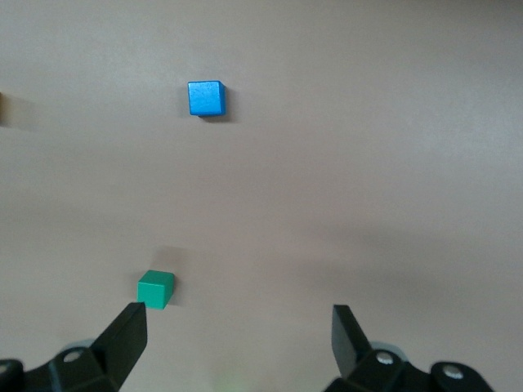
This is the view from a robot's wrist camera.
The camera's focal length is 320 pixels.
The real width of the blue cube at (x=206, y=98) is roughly 0.055 meters.
